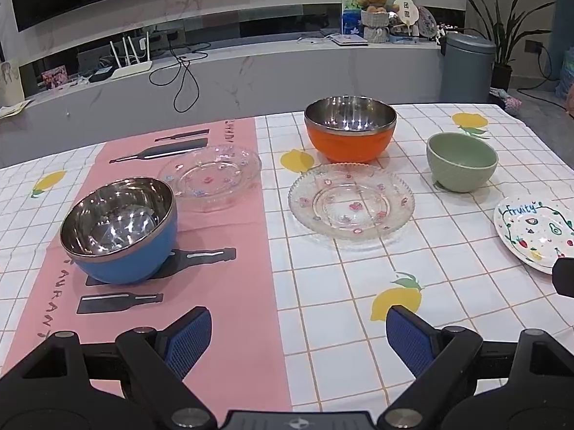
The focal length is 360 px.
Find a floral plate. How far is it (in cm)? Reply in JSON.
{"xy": [340, 201], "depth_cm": 44.9}
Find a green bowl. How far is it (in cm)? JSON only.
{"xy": [454, 168], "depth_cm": 41.5}
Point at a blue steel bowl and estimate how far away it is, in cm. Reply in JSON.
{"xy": [119, 233], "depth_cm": 36.3}
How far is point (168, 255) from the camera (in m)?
0.363
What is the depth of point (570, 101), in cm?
170.6
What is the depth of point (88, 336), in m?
0.309
